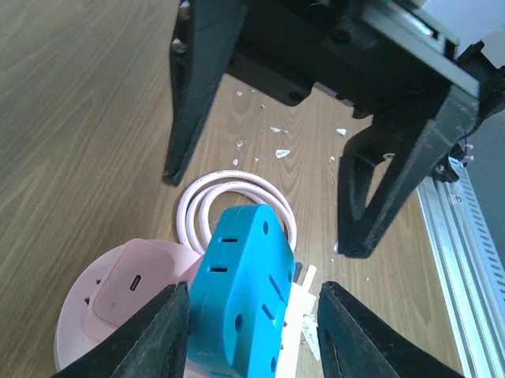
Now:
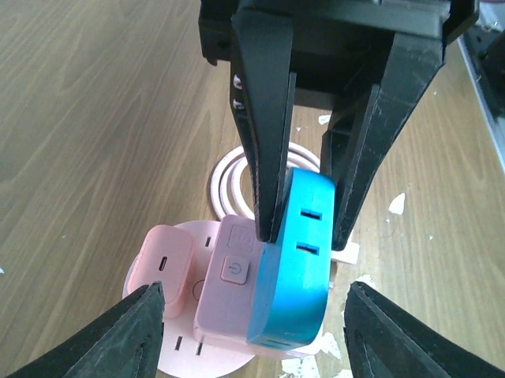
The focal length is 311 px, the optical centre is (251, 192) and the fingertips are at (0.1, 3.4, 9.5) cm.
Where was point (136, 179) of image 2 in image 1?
[77, 191]
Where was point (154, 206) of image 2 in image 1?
[96, 226]
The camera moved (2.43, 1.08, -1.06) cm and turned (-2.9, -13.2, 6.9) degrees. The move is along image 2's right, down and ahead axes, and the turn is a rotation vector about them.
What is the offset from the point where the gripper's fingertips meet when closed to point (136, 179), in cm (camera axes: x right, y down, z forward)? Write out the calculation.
In image 1: (77, 191)
Lens distortion: small
With the camera's turn undone = (77, 191) rotated by (2.9, 13.2, -6.9) degrees = (162, 191)
Shift in x = 162 - 136 = 26 px
Pixels from centre = 162 - 251 = -89 px
Depth = (focal length · move right - pixels from centre · move ahead) / shift = (311 · 2.43 - (-89) · (-1.06)) / 26 = (755.73 - 94.34) / 26 = 661.39 / 26 = 25.4 cm
Right of the camera = (x - centre x) · depth / focal length = (136 - 251) · 25.4 / 311 = -9.4 cm
Down from the camera = (y - centre y) · depth / focal length = (179 - 192) · 25.4 / 311 = -1.1 cm
Offset = (right, down, depth) - fingertips = (-9.4, -1.1, 25.4) - (0.1, 3.4, 9.5) = (-9.5, -4.5, 15.9) cm
Between the fingers? no
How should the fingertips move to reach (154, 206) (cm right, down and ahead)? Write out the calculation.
In image 1: (96, 226)
Lens distortion: small
With the camera's turn undone = (96, 226) rotated by (2.9, 13.2, -6.9) degrees = (182, 221)
Shift in x = 182 - 154 = 28 px
Pixels from centre = 182 - 251 = -69 px
Depth = (focal length · move right - pixels from centre · move ahead) / shift = (311 · 2.43 - (-69) · (-1.06)) / 28 = (755.73 - 73.14) / 28 = 682.59 / 28 = 24.4 cm
Right of the camera = (x - centre x) · depth / focal length = (154 - 251) · 24.4 / 311 = -7.6 cm
Down from the camera = (y - centre y) · depth / focal length = (206 - 192) · 24.4 / 311 = 1.1 cm
Offset = (right, down, depth) - fingertips = (-7.6, 1.1, 24.4) - (0.1, 3.4, 9.5) = (-7.7, -2.3, 14.9) cm
Between the fingers? no
